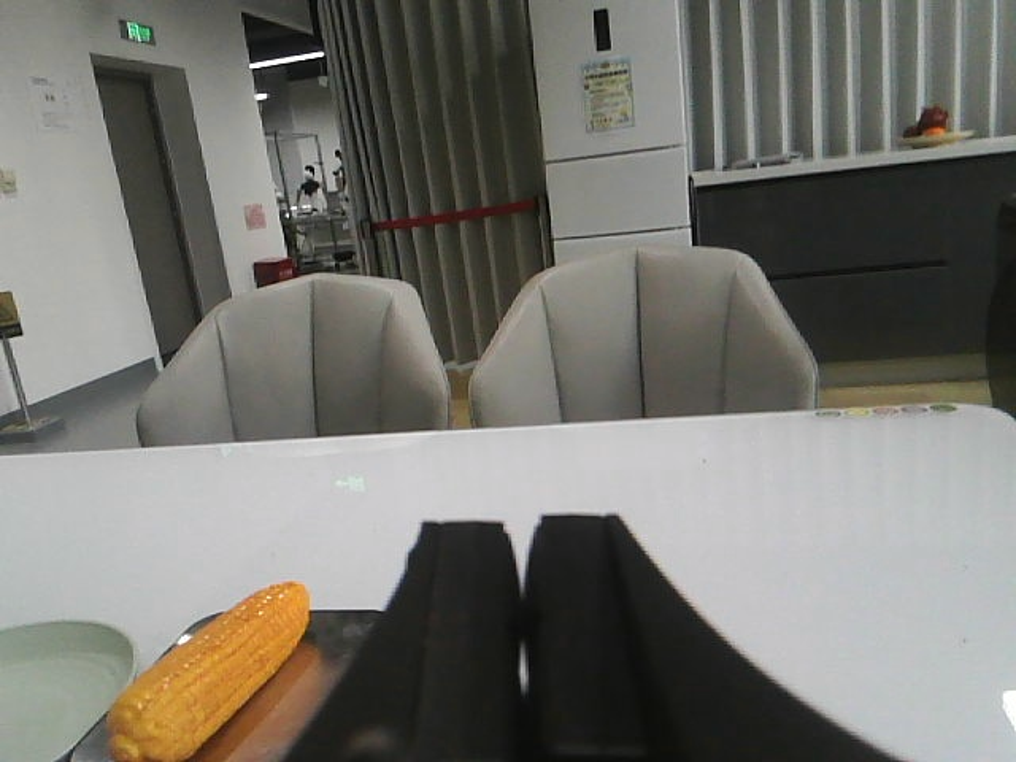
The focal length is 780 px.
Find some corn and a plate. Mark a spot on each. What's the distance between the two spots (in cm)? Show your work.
Corn: at (178, 702), depth ≈ 36.9 cm
Plate: at (65, 670), depth ≈ 51.9 cm
Gap in the image plane ≈ 14.3 cm
Depth gap = 51.9 - 36.9 = 15.0 cm
Distance = √(gap in the image plane² + depth gap²) = √(14.3² + 15.0²) = 20.7 cm
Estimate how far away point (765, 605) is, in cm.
51.2
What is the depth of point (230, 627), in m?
0.416
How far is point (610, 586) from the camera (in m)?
0.094
